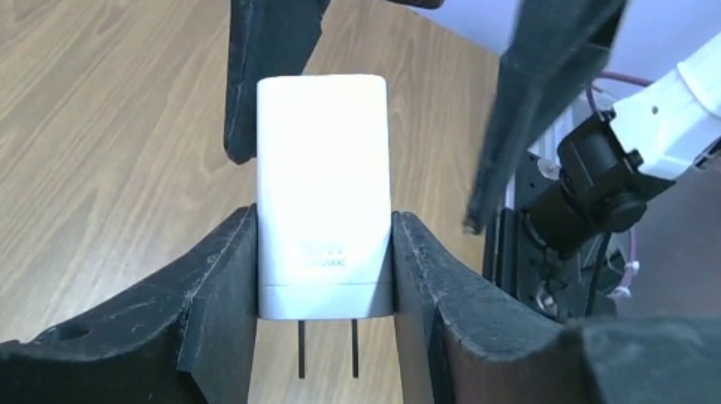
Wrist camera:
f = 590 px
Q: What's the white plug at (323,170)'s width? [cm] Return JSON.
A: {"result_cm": 3.1}
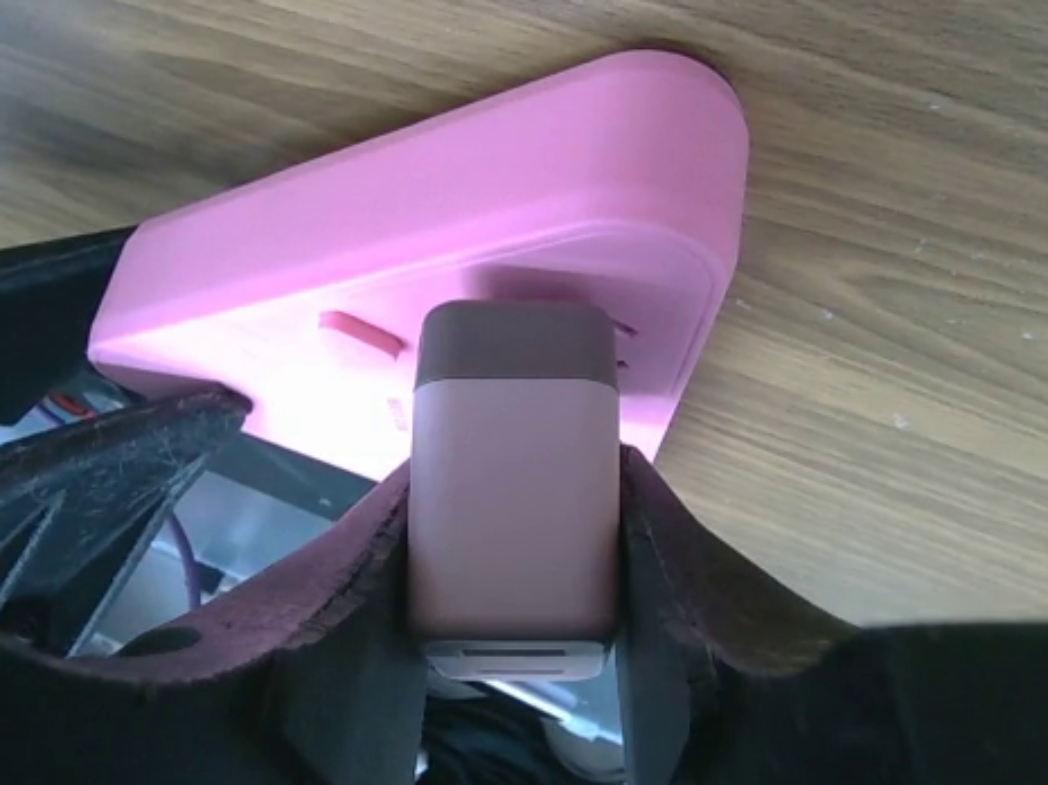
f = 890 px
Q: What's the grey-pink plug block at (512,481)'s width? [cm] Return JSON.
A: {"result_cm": 2.6}
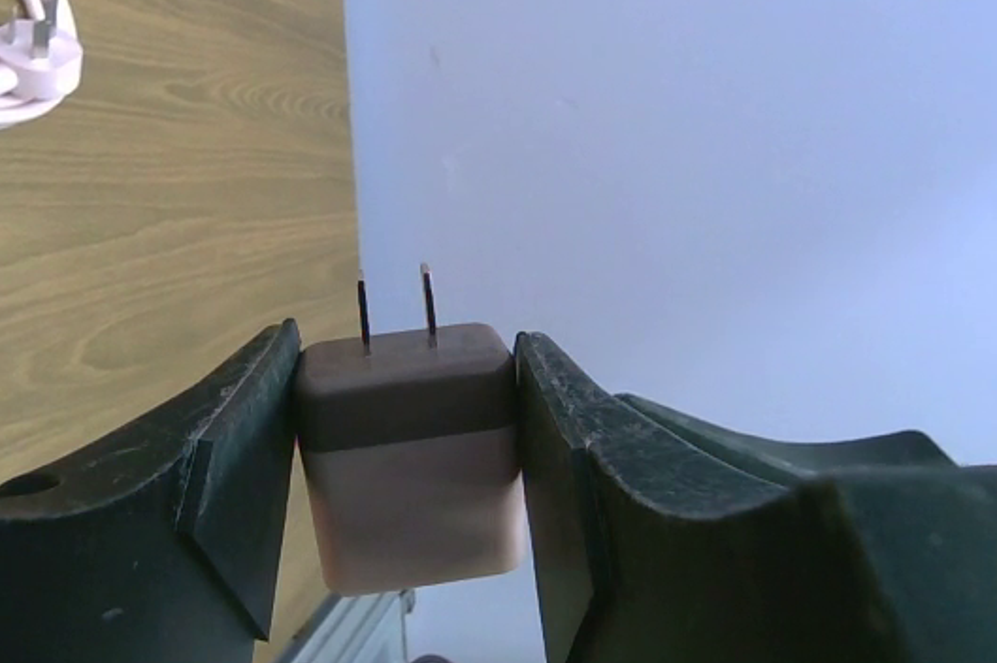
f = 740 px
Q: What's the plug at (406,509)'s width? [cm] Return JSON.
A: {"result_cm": 3.9}
